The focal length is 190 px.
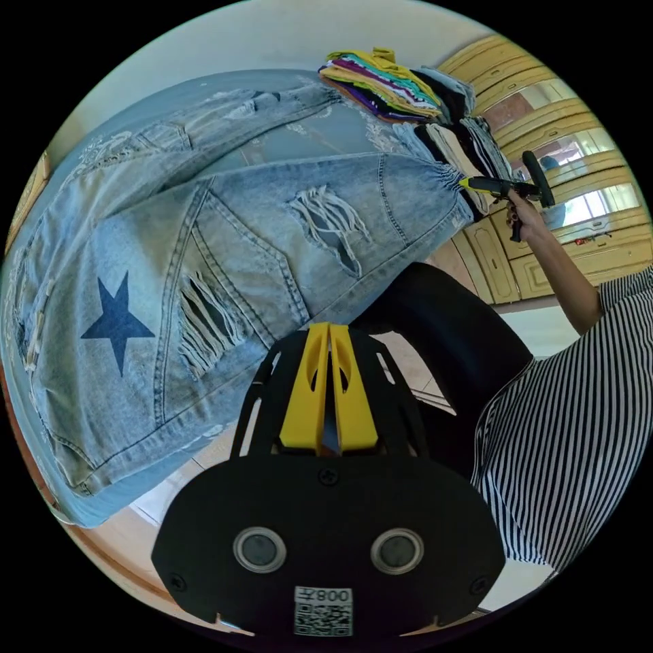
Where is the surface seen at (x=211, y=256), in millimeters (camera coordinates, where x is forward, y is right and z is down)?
(240, -172, -111)

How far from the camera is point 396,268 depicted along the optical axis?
35.1 centimetres

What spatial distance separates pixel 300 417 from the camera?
0.069 meters

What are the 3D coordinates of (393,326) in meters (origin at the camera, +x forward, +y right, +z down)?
(0.420, 0.148, -0.013)

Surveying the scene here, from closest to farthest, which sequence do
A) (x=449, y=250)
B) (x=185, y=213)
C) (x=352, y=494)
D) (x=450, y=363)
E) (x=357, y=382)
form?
(x=352, y=494), (x=357, y=382), (x=185, y=213), (x=450, y=363), (x=449, y=250)

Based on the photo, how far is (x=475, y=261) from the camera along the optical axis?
154.9 cm

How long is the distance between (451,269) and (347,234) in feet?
5.614

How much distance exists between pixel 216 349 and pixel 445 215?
2.262ft

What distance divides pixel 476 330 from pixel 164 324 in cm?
53.0

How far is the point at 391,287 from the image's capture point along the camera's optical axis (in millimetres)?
387

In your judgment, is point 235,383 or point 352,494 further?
point 235,383

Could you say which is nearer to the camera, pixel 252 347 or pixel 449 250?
pixel 252 347

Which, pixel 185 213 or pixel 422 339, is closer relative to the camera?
pixel 185 213

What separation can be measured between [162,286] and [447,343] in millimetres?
495

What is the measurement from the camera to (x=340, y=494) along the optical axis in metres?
0.042

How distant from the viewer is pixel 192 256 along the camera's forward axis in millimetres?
226

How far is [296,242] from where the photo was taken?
0.950 feet

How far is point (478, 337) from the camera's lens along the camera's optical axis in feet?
1.017

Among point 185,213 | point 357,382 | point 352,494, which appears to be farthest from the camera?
point 185,213

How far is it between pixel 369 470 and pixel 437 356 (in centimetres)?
37.1

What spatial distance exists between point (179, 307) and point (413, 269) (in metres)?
0.436

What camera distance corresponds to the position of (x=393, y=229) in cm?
36.7

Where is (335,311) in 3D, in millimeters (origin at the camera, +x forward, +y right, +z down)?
(298, 12, -32)
